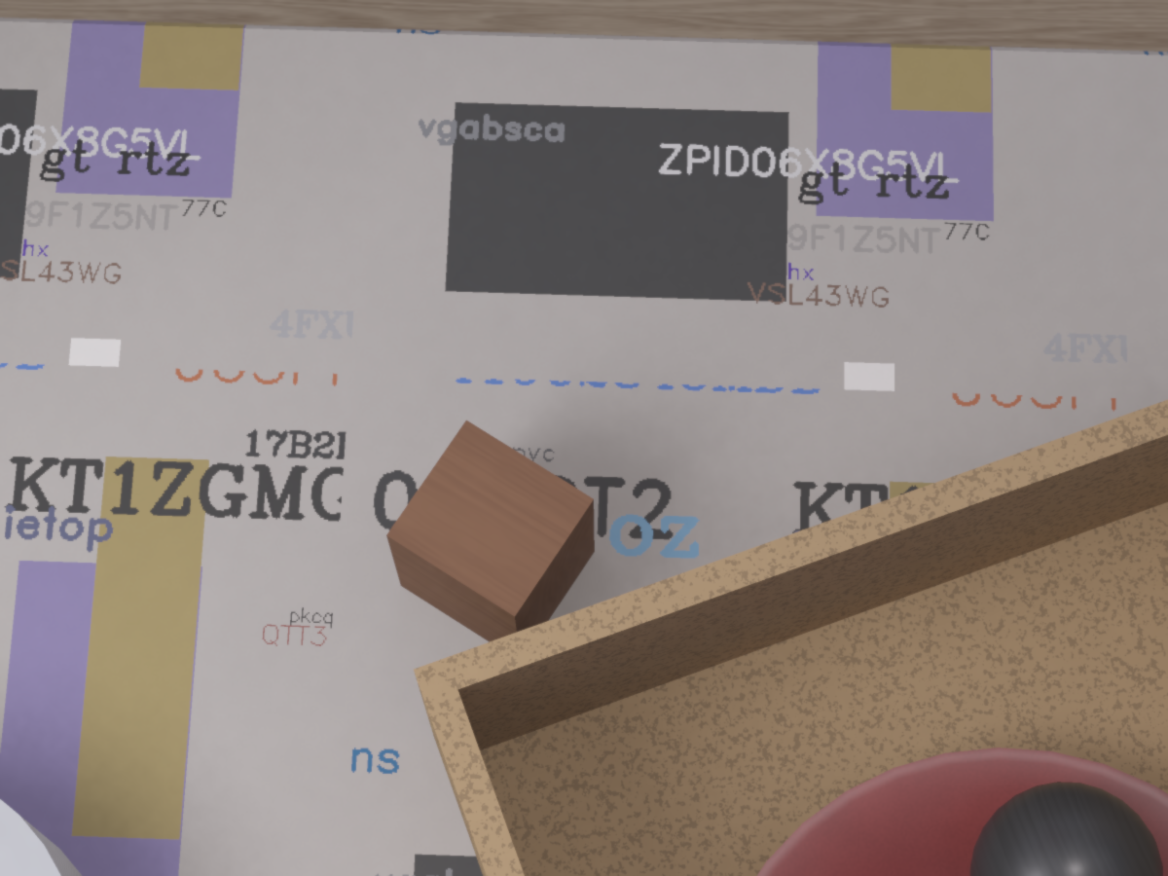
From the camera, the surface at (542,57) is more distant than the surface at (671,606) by 0.12 metres.
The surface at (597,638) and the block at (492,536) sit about 0.05 metres from each other.
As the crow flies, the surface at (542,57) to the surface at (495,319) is 0.07 metres.
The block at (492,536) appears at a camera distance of 0.63 metres.
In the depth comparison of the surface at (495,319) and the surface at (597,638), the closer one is the surface at (597,638).
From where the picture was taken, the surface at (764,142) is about 0.71 metres away.
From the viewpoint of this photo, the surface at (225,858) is 0.66 metres away.
